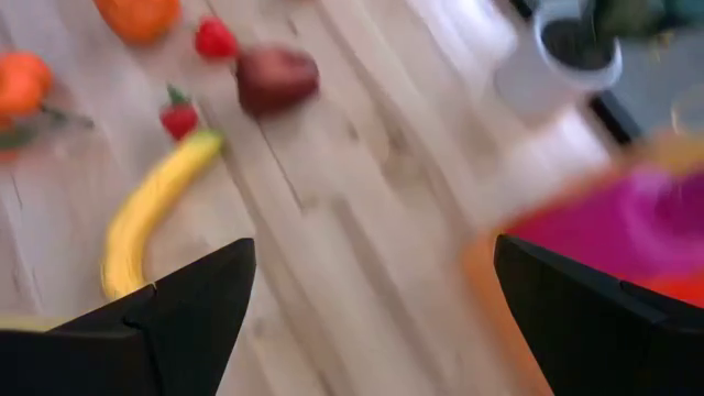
Question: A person stands opposite the camera, facing it. Is 'reach right from the red apple at x=277, y=69' the right advice for getting the yellow banana at x=150, y=201?
Answer: yes

Question: To separate the yellow banana at x=150, y=201 from the red apple at x=277, y=69 by inserting the gripper between them, on which side of the red apple at x=277, y=69 does it enter in the image, left or right?
Answer: left

